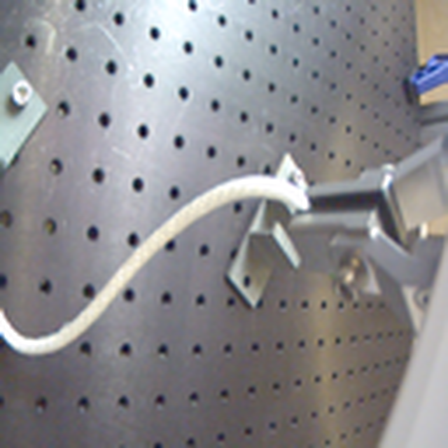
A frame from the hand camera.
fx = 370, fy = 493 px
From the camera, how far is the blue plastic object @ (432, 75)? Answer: 39.3 cm or so.
